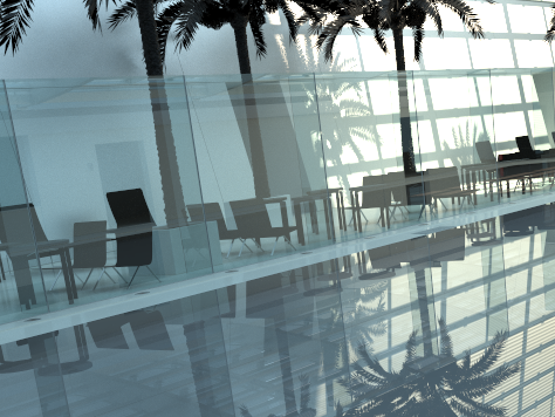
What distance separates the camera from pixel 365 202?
17468mm

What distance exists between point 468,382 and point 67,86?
783 cm

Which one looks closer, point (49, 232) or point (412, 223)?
point (49, 232)

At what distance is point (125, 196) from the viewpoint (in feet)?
44.2

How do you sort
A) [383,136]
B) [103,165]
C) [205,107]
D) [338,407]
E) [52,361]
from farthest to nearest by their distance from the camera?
1. [383,136]
2. [205,107]
3. [103,165]
4. [52,361]
5. [338,407]

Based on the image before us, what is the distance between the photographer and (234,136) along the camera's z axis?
15113 millimetres

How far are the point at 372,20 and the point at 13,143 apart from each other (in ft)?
50.6

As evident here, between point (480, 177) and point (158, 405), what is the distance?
1448 cm

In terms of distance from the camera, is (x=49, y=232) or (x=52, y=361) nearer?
(x=52, y=361)

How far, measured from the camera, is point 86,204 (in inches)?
511

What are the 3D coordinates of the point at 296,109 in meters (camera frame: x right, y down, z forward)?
(0.31, -1.46, 16.23)

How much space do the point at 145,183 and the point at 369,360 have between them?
674cm

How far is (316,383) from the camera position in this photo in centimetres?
704

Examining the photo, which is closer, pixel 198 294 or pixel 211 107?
pixel 198 294

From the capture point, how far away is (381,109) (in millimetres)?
17948

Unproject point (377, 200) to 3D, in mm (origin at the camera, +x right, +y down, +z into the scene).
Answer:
(1705, -126, 17730)

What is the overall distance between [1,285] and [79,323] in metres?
1.10

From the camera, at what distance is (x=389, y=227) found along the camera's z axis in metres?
18.0

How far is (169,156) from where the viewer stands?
14.1 meters

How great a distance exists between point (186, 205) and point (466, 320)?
20.6ft

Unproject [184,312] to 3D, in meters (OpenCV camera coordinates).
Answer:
(-1.03, 1.14, 11.41)

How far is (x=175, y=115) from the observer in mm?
14256

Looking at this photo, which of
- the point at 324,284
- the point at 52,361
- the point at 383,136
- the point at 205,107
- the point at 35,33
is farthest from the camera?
the point at 35,33
